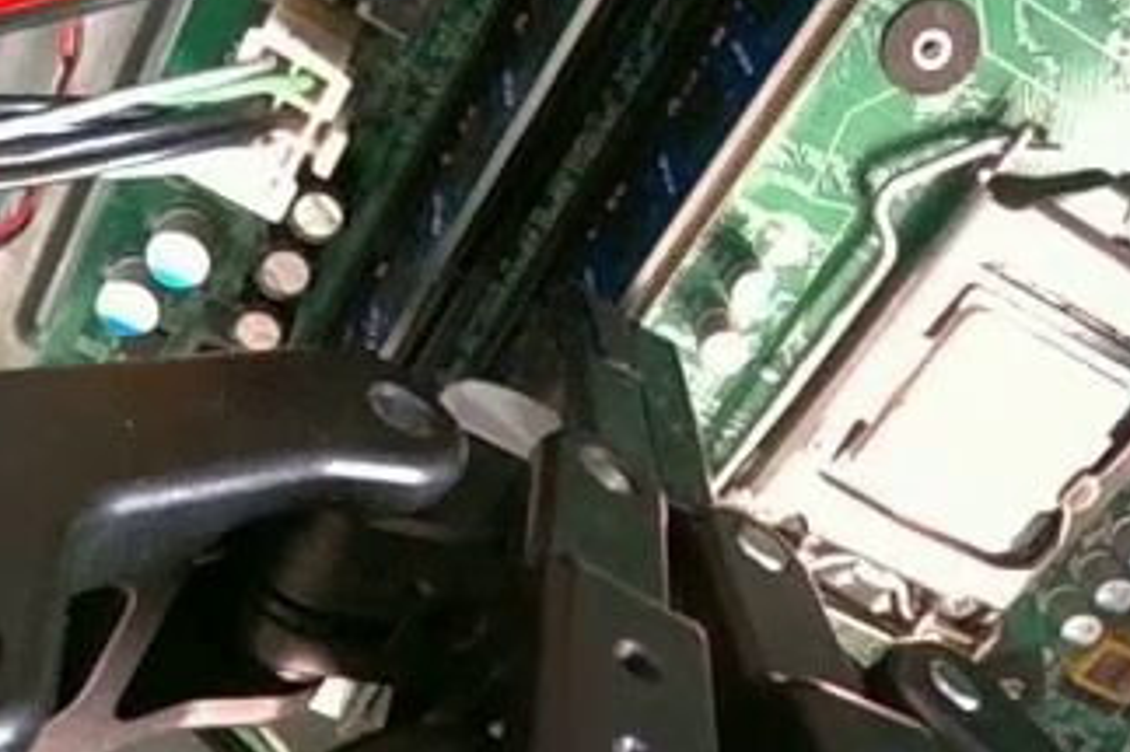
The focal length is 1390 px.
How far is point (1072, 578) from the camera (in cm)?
20.5
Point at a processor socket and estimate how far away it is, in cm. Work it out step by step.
Position in the image: (984, 403)
Opposite edges: (849, 551), (1125, 249)
Size in the image = sqrt((1125 - 849)^2 + (551 - 249)^2) = 409 px
True size: about 5.5 cm
Distance from the camera = focal length * true size / size in the image = 1390 * 5.5 / 409 = 18.7 cm
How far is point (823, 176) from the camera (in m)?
0.174
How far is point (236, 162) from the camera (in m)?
0.145
